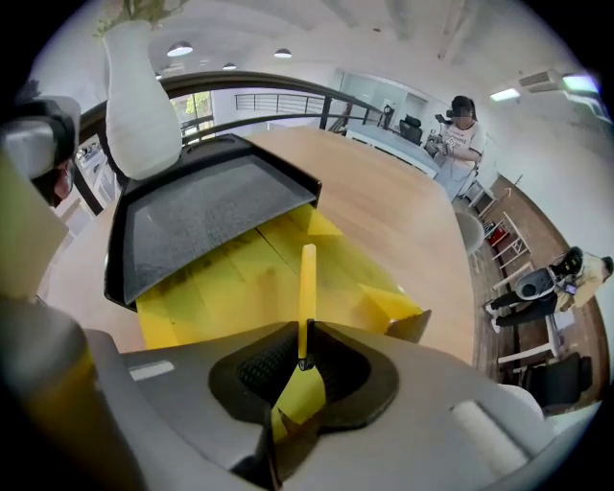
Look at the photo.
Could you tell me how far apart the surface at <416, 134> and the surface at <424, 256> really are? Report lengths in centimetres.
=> About 305.9 cm, straight-line.
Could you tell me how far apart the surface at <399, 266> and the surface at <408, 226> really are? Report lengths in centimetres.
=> About 11.3 cm, straight-line.
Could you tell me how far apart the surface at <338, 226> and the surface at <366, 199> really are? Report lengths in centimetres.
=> About 12.1 cm, straight-line.
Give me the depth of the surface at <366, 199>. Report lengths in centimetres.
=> About 29.2 cm.
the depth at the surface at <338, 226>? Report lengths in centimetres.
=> Roughly 23.2 cm.
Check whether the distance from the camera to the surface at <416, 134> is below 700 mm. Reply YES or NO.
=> NO.
